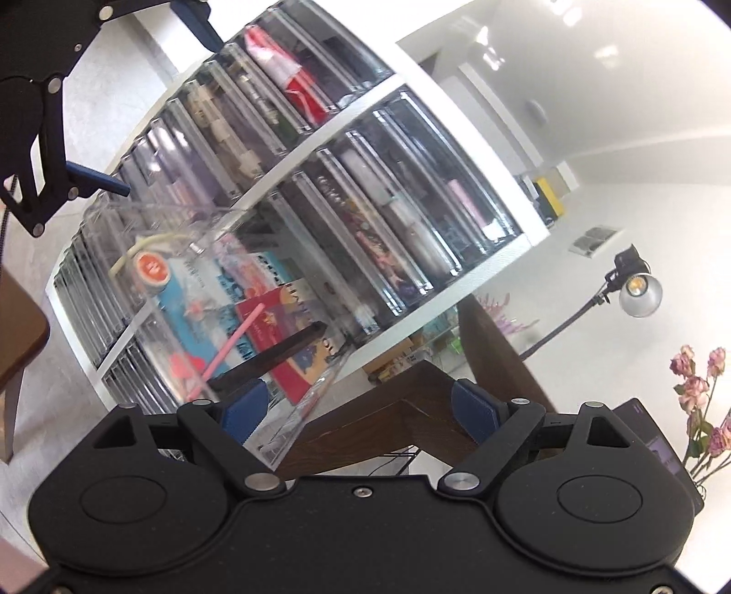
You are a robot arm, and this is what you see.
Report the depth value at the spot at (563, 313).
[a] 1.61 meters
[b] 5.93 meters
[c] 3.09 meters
a

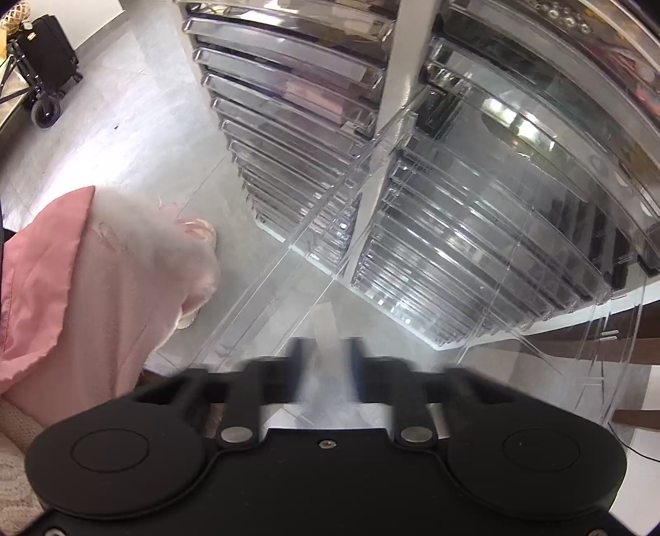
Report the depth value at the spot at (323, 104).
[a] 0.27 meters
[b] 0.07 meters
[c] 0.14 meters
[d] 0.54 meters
a

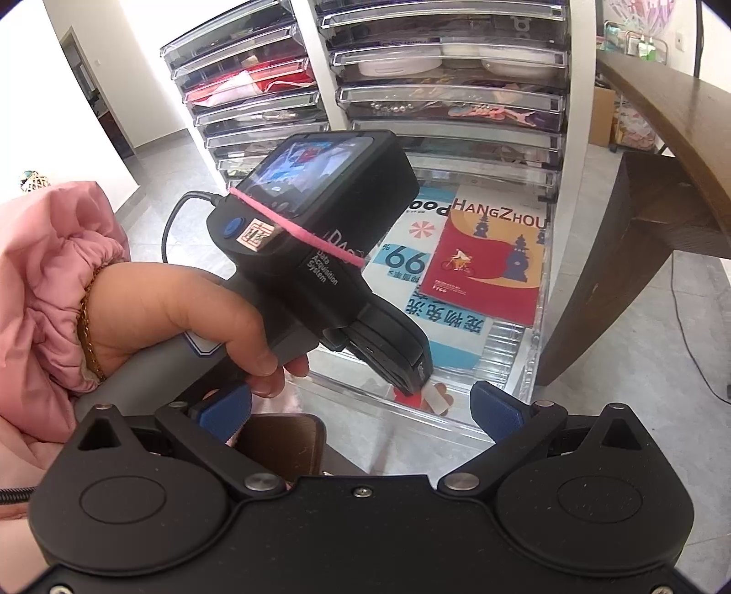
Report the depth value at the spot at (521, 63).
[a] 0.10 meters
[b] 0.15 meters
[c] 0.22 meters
c

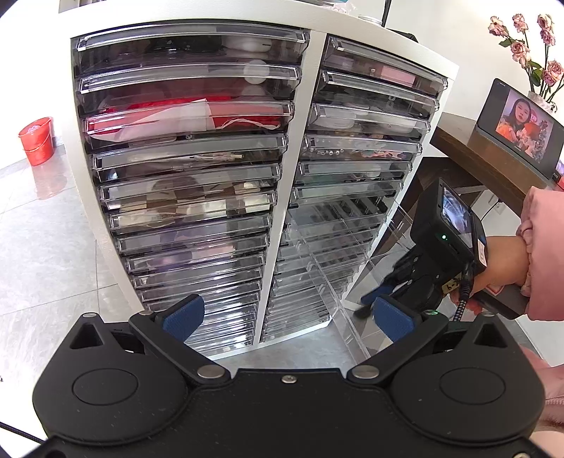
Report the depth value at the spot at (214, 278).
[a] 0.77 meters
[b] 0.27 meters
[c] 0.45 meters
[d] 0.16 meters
c

